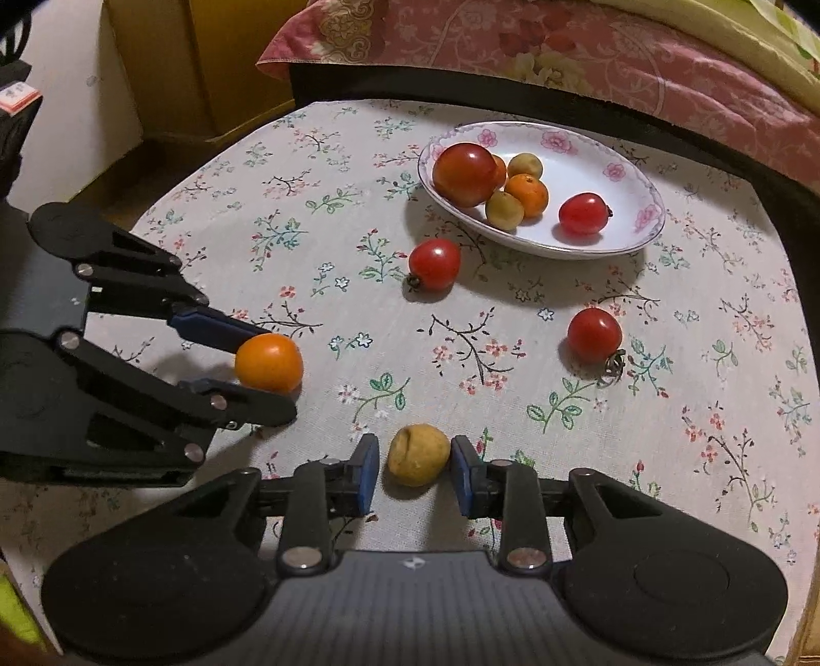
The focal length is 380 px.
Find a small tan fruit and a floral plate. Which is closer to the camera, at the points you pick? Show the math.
Small tan fruit: pixel (419, 449), depth ≈ 13.9 cm
Floral plate: pixel (576, 163), depth ≈ 28.1 cm
Comparison: 13.9 < 28.1
Closer to the camera: small tan fruit
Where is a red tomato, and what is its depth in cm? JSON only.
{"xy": [465, 167], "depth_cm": 21.3}
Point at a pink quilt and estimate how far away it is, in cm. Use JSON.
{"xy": [579, 47], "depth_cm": 25.8}
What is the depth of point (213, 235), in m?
0.258
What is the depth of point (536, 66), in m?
0.290
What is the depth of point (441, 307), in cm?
21.8
